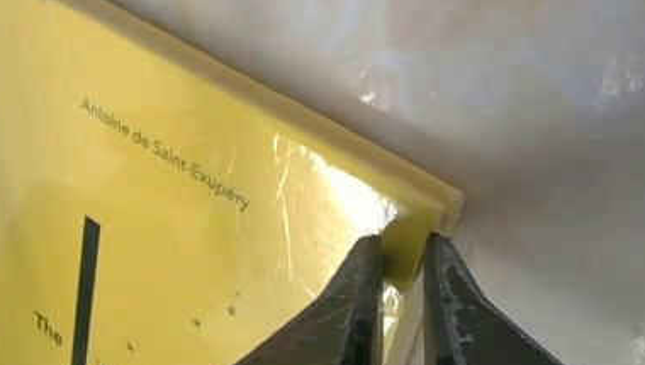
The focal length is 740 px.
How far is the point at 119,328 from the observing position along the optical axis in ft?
0.698

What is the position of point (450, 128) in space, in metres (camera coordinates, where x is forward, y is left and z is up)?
(0.150, -0.027, 0.011)

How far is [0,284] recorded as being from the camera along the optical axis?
0.246 meters

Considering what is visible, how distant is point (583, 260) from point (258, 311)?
0.253ft

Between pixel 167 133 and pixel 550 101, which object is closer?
pixel 550 101

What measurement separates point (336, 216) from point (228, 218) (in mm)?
31

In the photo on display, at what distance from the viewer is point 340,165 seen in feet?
0.504

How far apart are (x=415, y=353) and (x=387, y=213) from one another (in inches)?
1.65

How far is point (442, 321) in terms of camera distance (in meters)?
0.100

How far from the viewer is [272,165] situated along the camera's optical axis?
16.4 centimetres

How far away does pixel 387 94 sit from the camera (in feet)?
0.514

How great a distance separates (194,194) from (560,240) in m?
0.087

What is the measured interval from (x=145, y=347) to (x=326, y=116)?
8.6 centimetres

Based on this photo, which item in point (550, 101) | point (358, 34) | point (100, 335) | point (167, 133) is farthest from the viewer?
point (100, 335)

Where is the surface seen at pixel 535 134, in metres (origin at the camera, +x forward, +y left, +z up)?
(0.139, -0.042, 0.009)

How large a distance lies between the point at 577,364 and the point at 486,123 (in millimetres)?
53

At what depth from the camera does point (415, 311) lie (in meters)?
0.157

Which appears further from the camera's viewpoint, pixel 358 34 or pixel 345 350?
pixel 358 34

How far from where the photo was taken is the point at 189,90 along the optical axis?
0.173 m

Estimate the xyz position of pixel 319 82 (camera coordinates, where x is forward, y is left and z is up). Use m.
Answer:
(0.167, 0.000, 0.023)

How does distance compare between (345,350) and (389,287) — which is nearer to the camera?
(345,350)

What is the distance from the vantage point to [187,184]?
18.1cm

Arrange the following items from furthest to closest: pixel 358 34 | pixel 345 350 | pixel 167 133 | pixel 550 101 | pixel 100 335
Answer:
1. pixel 100 335
2. pixel 167 133
3. pixel 358 34
4. pixel 550 101
5. pixel 345 350
